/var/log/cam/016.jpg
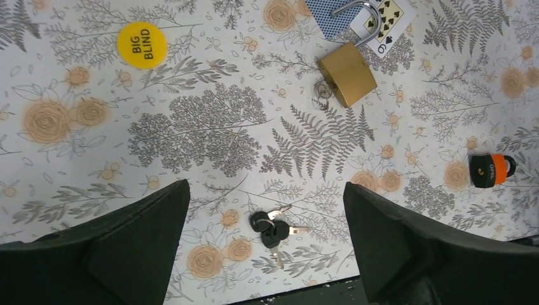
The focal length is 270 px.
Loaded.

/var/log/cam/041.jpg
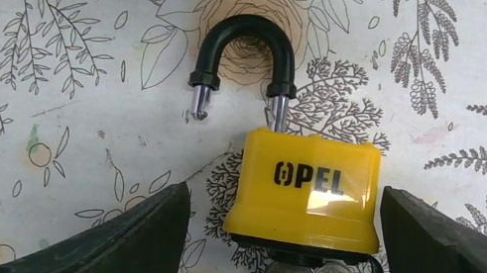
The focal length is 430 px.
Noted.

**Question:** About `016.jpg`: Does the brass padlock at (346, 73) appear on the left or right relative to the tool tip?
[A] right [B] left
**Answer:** A

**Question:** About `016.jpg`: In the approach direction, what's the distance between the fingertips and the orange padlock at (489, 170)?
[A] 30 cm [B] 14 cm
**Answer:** B

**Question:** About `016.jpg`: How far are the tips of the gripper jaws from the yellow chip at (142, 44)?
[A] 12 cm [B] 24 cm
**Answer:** B

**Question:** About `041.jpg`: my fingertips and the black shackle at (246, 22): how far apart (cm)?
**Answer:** 6 cm

